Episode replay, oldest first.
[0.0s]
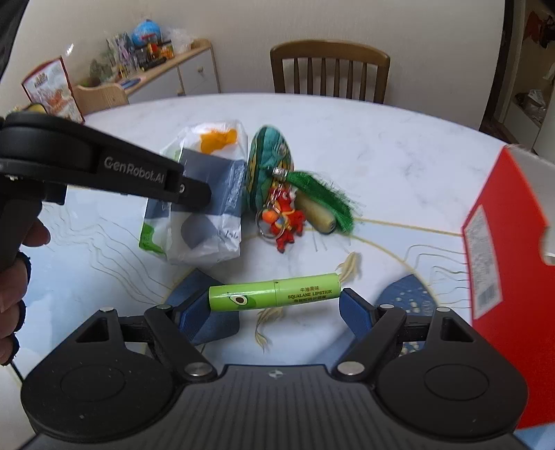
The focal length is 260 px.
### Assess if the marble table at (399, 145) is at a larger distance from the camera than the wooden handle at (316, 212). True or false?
True.

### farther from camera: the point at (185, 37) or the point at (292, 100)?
The point at (185, 37).

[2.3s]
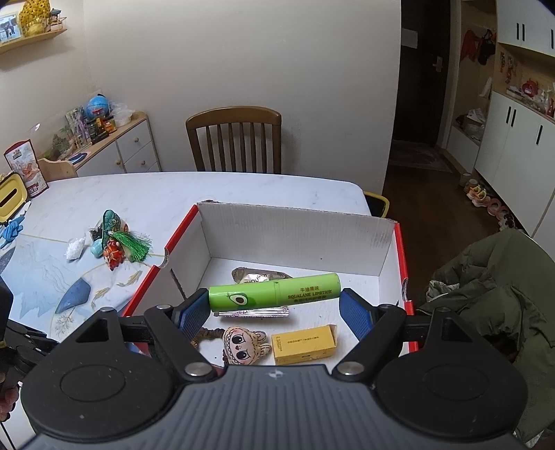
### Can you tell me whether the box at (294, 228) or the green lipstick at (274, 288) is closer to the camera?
The green lipstick.

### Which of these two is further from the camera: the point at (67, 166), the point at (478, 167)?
The point at (478, 167).

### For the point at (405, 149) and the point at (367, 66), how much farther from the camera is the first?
Roughly 1506mm.

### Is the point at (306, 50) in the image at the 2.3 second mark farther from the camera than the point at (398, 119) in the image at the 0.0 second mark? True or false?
True.

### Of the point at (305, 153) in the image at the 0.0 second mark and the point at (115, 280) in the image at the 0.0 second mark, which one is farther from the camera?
The point at (305, 153) in the image at the 0.0 second mark.

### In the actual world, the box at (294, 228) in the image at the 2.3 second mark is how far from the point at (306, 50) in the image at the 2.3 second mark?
Roughly 983mm.

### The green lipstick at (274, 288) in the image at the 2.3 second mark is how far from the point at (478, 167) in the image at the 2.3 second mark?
Roughly 2538mm.

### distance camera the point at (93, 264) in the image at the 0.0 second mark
Roughly 231mm.

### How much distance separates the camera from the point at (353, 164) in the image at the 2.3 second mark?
Roughly 1272mm.

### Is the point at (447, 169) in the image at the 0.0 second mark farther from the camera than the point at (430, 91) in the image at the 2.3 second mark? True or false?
False.

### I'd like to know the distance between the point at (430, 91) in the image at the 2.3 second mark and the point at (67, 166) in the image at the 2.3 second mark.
Roughly 3076mm.

